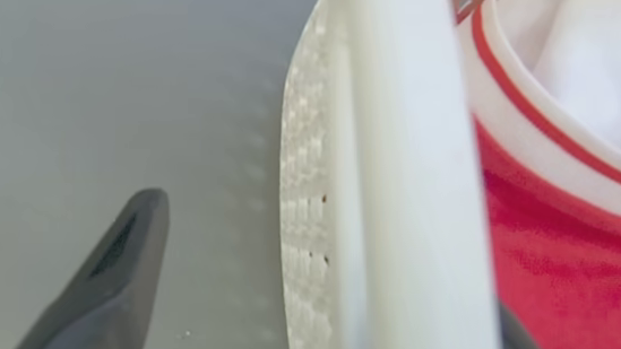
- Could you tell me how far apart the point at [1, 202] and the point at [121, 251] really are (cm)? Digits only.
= 12.6
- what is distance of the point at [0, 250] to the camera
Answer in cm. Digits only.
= 18.7
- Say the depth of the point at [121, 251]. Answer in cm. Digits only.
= 9.1
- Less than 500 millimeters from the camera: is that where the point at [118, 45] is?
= Yes
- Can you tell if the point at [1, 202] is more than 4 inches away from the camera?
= Yes
